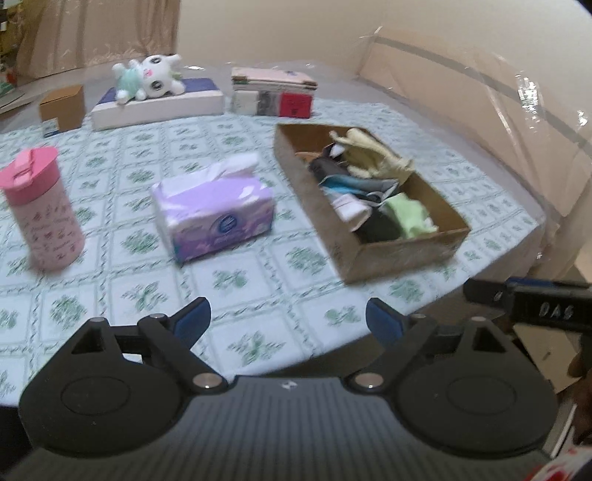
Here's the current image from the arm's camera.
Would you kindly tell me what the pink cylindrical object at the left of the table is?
It is a tumbler with a lid.

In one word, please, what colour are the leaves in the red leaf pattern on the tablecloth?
Green

Camera-wise, the white plush bunny near (148, 76) or the purple tissue pack near (215, 215), which is closer?
The purple tissue pack is in front.

distance from camera to the shallow cardboard box near (404, 256)?
Close to 32.2 cm.

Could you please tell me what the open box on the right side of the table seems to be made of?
Brown cardboard

Measure the surface at (145, 79) to the surface at (340, 40), straight line.
My estimate is 142.7 cm.

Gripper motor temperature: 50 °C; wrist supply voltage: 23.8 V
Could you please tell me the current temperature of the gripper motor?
The gripper motor temperature is 50 °C.

Need depth of the light green cloth near (407, 215) from the camera.
Its depth is about 36.9 cm.

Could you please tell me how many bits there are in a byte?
Eight bits

